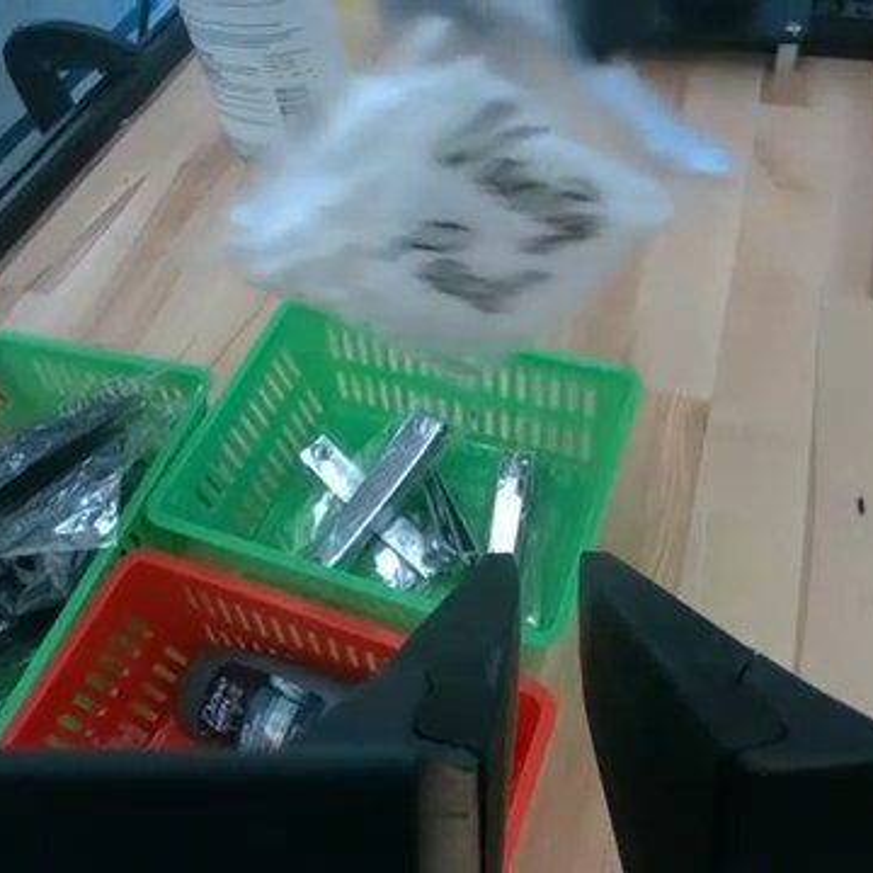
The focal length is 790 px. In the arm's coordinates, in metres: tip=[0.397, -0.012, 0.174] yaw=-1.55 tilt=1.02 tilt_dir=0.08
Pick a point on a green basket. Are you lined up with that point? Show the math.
Green basket: at (25, 374)
Where the gripper would land, going straight down: (572, 852)
Error right in the image: about -0.223 m
Error up in the image: about 0.180 m
Image right, in the arm's axes = (cos(yaw), sin(yaw)) = (cos(-1.55), sin(-1.55)) = (0.021, -1.000)
Image up, in the arm's axes = (-sin(yaw), cos(yaw)) = (1.000, 0.021)
Move = error right * image right + error up * image up = -0.223 * (0.021, -1.000) + 0.180 * (1.000, 0.021) = (0.175, 0.227) m
Goal = tip + move = (0.397, -0.012) + (0.175, 0.227) = (0.572, 0.215) m
Length of the move = sqrt(0.175^2 + 0.227^2) = 0.287 m
Lined up (within 0.02 m)? 0.287 >= 0.02, so no
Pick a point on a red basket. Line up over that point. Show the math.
Red basket: at (170, 609)
Where the gripper would land, going straight down: (572, 852)
Error right in the image: about -0.135 m
Error up in the image: about 0.071 m
Image right, in the arm's axes = (cos(yaw), sin(yaw)) = (cos(-1.55), sin(-1.55)) = (0.021, -1.000)
Image up, in the arm's axes = (-sin(yaw), cos(yaw)) = (1.000, 0.021)
Move = error right * image right + error up * image up = -0.135 * (0.021, -1.000) + 0.071 * (1.000, 0.021) = (0.068, 0.136) m
Goal = tip + move = (0.397, -0.012) + (0.068, 0.136) = (0.465, 0.124) m
Length of the move = sqrt(0.068^2 + 0.136^2) = 0.152 m
Already lined up (within 0.02 m)? 0.152 >= 0.02, so no
